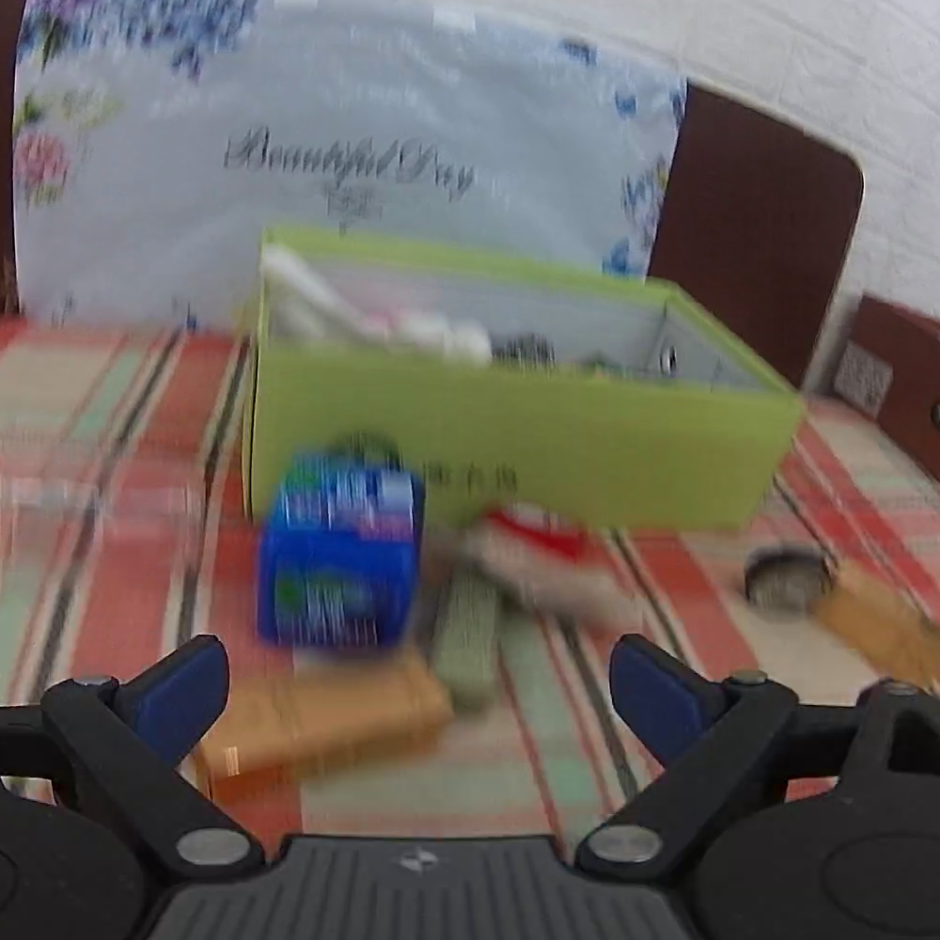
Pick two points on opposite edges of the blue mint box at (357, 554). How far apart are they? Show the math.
Actual size ≈ 5.2 cm
Edges: (260, 546), (418, 560)
Apparent size = √((418 - 260)² + (560 - 546)²) = 159 px
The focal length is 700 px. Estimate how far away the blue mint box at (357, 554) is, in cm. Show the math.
Distance from the camera = focal length · actual size / apparent size = 700 · 5.2 / 159 = 22.9 cm
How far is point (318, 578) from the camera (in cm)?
22.8
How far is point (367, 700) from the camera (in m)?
0.206
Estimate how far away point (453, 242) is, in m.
0.480
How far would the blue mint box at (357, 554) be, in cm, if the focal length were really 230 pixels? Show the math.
Distance from the camera = focal length · actual size / apparent size = 230 · 5.2 / 159 = 7.5 cm
